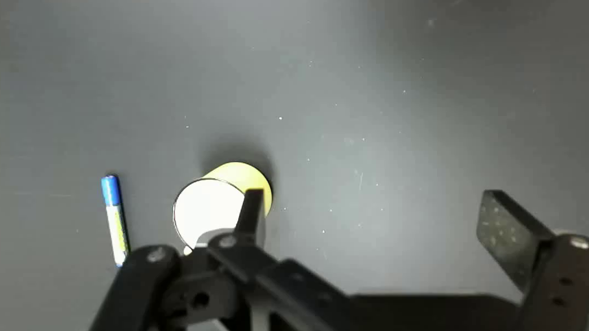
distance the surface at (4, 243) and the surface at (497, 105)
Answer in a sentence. It comes to 70.5cm.
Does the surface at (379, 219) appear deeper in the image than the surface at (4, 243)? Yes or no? No
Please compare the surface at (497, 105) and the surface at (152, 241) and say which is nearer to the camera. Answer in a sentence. I'd say the surface at (497, 105).
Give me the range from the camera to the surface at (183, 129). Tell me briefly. Approximately 50.4cm.
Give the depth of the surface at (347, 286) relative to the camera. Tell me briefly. 52.5cm or so.
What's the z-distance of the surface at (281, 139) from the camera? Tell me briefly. Around 48.4cm.
